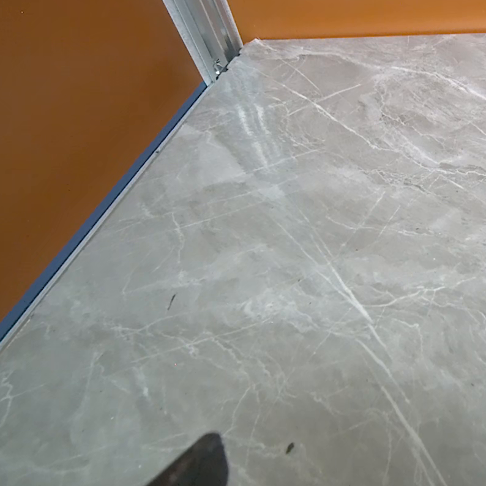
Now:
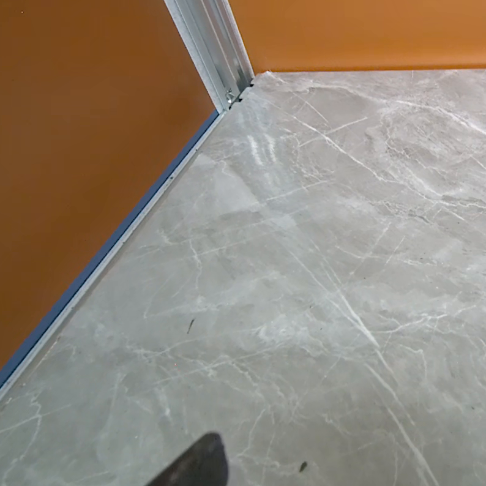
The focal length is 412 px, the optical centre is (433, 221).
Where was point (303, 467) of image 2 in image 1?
[290, 448]
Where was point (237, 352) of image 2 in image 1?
[220, 328]
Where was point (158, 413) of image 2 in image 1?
[136, 393]
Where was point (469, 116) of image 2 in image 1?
[468, 81]
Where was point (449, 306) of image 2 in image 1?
[447, 278]
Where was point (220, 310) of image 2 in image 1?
[203, 285]
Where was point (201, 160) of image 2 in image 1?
[185, 131]
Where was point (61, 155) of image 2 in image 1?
[35, 125]
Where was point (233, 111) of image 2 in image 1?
[220, 81]
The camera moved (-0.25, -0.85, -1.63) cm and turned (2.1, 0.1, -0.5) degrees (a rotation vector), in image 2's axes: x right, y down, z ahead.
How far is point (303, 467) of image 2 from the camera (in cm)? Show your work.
Same point in image 1: (290, 448)
Lens distortion: small, but non-square pixels can throw off triangulation
Depth: about 18.0 cm
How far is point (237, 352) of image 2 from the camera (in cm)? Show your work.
Same point in image 1: (220, 328)
Lens distortion: small, but non-square pixels can throw off triangulation
Depth: about 22.0 cm
